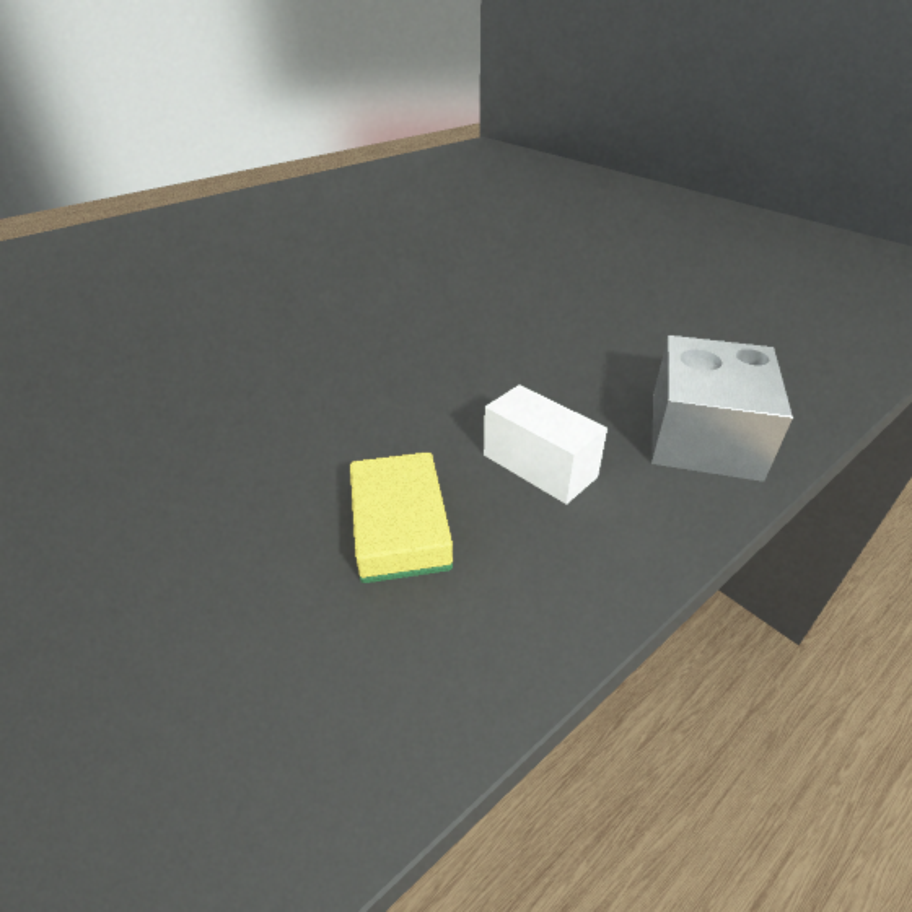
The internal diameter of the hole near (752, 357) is 28 mm.
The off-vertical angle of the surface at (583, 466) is 0°.
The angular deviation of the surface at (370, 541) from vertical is 90°.
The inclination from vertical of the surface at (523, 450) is 0°.
